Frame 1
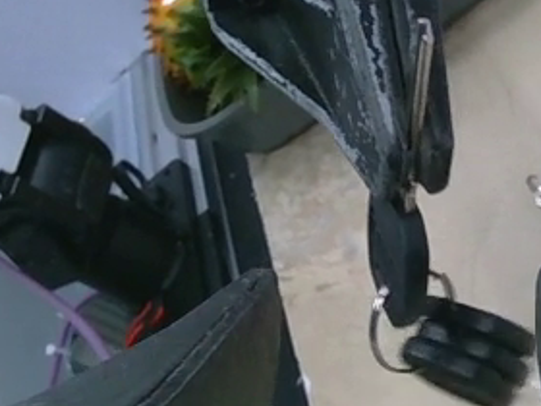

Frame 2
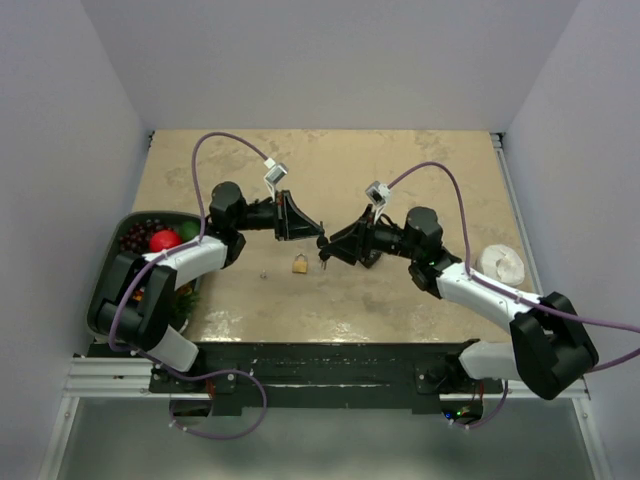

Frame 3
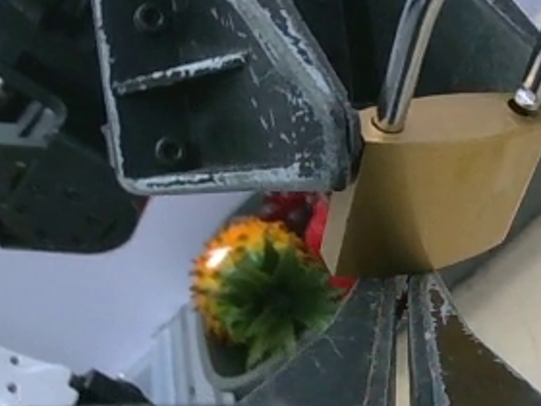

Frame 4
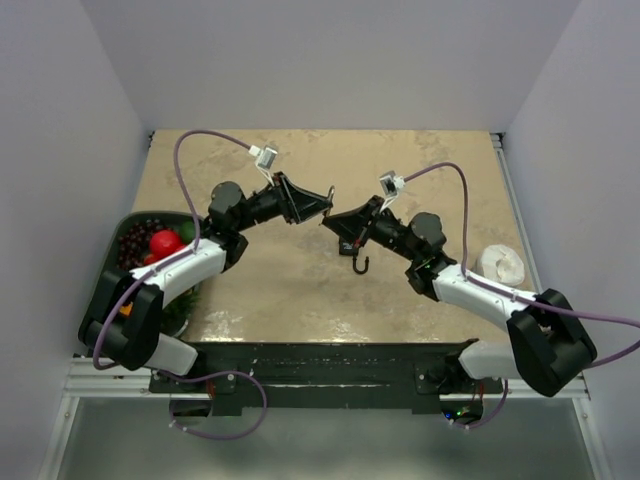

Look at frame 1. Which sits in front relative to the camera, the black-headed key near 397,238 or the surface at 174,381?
the surface at 174,381
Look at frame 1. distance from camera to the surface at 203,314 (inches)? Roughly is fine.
5 inches
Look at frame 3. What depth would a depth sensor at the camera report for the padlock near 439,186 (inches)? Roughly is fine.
5 inches
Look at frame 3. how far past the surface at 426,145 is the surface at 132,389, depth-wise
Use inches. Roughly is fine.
17 inches
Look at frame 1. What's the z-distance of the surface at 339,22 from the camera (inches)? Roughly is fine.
6 inches
